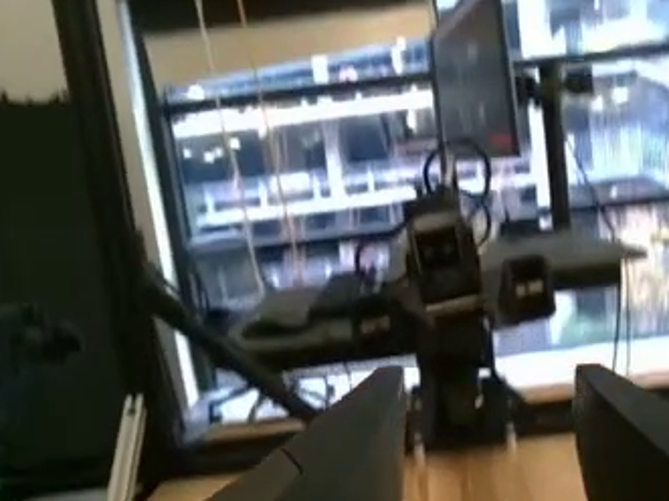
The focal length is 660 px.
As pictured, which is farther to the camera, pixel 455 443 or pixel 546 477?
pixel 455 443

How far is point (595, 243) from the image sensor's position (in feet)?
4.17

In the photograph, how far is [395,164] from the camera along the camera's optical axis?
152.16 inches

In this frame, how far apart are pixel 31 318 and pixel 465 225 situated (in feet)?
2.30

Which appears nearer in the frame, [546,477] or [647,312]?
[546,477]

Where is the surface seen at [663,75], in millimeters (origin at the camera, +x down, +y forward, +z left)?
(-1042, 3671, -1952)

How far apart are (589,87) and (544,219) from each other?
353 mm

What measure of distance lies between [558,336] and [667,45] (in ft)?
6.14

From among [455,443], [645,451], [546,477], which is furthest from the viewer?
[455,443]

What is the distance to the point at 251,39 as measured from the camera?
3.88 m

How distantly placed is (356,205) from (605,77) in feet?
5.43

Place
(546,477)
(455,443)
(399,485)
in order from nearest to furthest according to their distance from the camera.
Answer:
(399,485)
(546,477)
(455,443)

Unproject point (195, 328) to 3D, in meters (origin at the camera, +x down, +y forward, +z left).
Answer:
(0.091, 0.788, 0.157)

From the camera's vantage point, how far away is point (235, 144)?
3.97 metres

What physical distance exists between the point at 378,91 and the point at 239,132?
843 mm

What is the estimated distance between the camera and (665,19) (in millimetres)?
3606

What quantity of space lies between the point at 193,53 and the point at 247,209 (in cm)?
92.7

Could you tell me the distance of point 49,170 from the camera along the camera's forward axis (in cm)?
329.7

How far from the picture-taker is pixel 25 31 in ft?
11.84

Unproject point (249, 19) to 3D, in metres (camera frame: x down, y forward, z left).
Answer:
(-1.307, 3.873, 0.457)

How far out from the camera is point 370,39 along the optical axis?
3.80 meters

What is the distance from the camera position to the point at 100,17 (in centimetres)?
75.0

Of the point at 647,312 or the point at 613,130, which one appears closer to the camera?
the point at 647,312
